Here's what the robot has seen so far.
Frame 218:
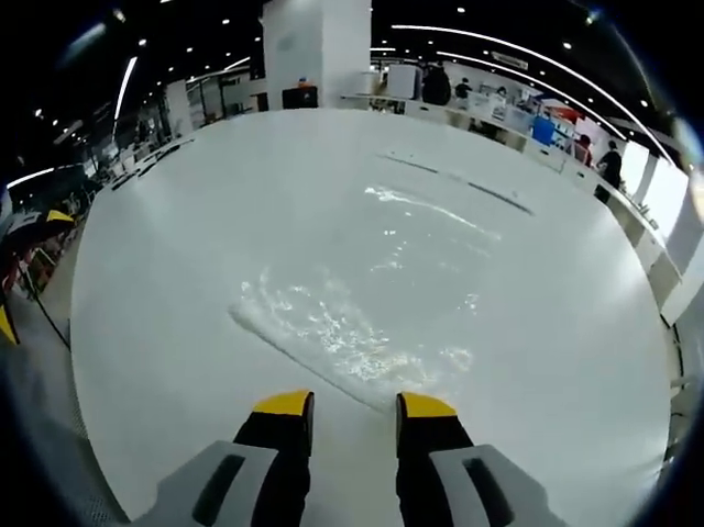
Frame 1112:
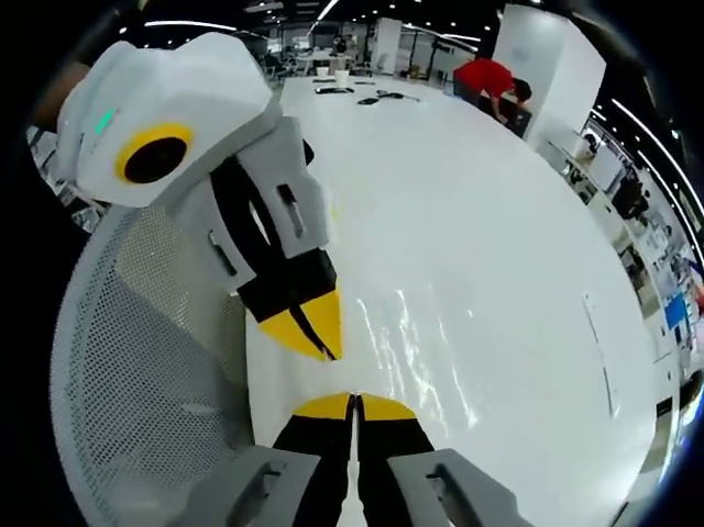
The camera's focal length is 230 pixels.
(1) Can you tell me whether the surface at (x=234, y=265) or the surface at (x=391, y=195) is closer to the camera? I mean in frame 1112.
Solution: the surface at (x=234, y=265)
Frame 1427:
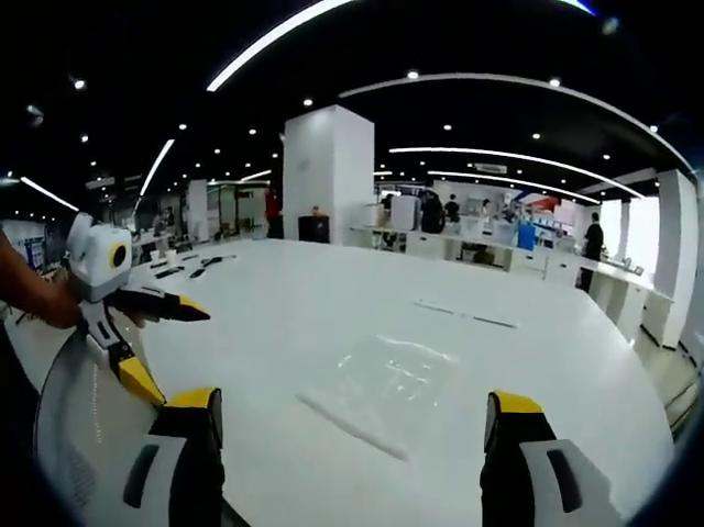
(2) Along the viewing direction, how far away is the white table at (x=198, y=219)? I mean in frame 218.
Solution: ~250 mm
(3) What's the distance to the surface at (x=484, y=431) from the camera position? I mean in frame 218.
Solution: ~103 mm
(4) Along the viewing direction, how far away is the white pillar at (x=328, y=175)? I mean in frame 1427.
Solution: ~2691 mm
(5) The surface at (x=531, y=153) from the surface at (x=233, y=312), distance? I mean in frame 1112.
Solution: ~1224 mm
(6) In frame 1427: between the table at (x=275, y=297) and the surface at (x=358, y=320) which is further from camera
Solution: the table at (x=275, y=297)
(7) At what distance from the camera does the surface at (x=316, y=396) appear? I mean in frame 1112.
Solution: ~190 mm
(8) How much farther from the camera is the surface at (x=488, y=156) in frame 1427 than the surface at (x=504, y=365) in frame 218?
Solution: 4430 mm
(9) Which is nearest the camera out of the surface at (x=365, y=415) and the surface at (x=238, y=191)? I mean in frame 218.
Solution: the surface at (x=365, y=415)
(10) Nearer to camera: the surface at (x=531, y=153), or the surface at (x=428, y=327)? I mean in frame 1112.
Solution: the surface at (x=428, y=327)
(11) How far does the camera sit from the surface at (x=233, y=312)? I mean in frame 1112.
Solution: ~228 mm
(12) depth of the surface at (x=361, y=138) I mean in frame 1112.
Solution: ~451 mm
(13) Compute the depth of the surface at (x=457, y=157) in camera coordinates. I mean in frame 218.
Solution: ~418 mm
